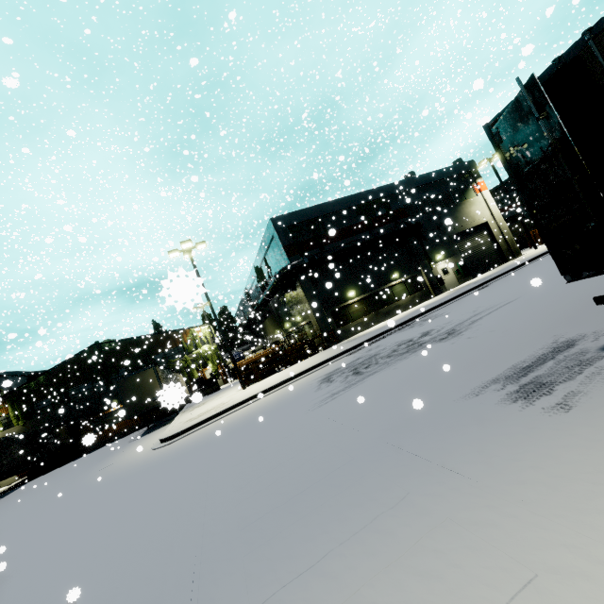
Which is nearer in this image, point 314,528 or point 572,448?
point 572,448

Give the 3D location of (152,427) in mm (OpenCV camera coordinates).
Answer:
(-11477, 9667, 23172)

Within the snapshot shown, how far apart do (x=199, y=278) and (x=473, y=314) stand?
12934 millimetres

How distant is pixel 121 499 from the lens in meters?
7.93

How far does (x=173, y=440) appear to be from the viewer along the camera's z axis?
13.1 meters

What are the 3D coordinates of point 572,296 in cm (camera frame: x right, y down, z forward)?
(741, -14, 828)

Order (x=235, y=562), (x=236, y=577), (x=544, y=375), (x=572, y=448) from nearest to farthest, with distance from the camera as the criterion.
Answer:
(x=572, y=448), (x=236, y=577), (x=235, y=562), (x=544, y=375)

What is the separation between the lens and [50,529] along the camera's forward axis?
805 centimetres

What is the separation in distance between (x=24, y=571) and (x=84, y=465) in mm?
15428

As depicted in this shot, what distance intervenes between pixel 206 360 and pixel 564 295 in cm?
3444

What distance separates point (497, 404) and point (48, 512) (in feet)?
45.5

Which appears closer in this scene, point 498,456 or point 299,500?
point 498,456

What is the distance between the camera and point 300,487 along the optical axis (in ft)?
14.7

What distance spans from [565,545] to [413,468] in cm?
175

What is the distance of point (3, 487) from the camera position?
29188mm

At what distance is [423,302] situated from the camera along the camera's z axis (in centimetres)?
2605

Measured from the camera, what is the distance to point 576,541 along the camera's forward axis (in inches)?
82.7

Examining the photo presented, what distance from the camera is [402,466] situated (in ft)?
12.8

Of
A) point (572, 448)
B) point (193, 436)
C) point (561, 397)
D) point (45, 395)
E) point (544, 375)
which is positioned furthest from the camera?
point (45, 395)

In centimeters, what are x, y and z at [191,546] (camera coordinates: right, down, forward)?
(-154, 341, 420)

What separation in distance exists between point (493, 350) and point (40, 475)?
38.7 metres

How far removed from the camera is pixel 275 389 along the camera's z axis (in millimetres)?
14797

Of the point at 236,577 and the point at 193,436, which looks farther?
the point at 193,436
